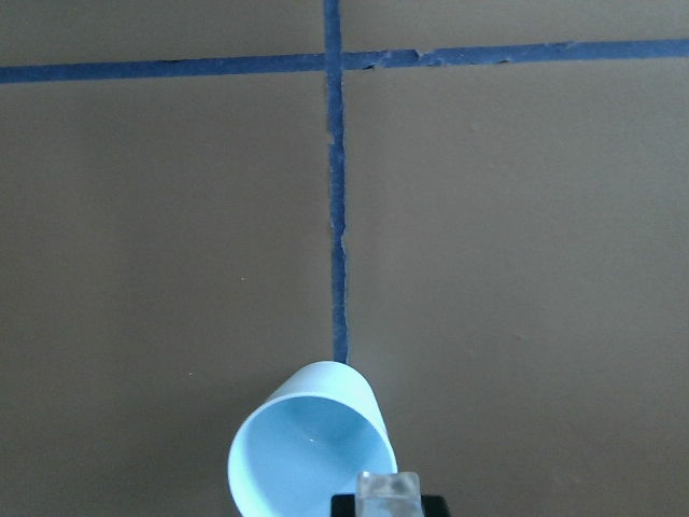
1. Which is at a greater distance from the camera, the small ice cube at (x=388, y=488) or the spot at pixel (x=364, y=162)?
The spot at pixel (x=364, y=162).
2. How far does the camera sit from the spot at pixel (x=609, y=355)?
29.6cm.
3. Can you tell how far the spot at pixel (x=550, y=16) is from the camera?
28.0cm.
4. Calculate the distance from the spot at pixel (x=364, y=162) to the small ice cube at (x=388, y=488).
19.1cm.
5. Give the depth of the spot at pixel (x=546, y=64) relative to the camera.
28.3cm.
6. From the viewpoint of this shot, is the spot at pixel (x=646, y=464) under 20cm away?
No.
